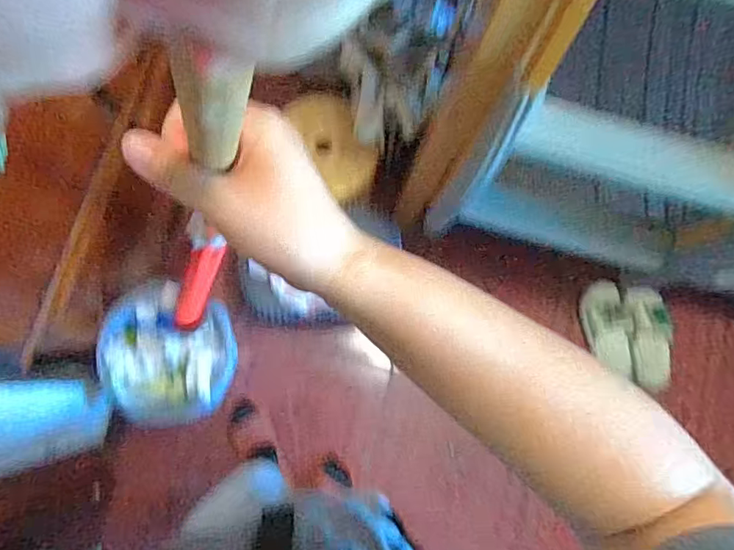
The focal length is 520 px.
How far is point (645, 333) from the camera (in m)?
1.258
